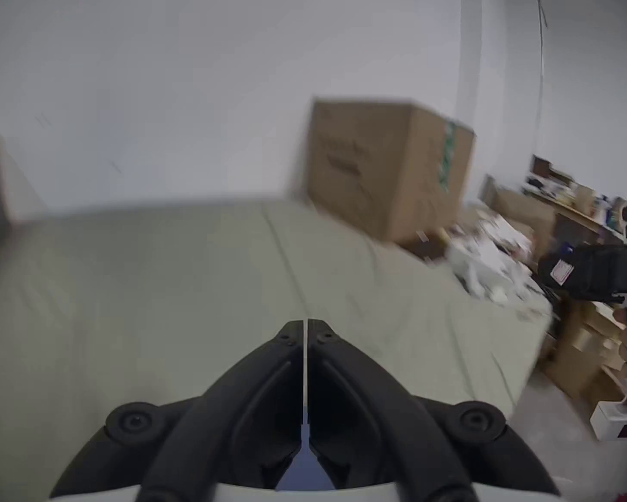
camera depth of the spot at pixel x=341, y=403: 7.4 cm
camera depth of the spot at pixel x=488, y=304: 59.9 cm
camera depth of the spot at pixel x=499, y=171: 218.7 cm
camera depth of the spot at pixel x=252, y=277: 60.7 cm
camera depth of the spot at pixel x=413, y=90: 134.8 cm
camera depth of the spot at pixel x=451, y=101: 161.0 cm
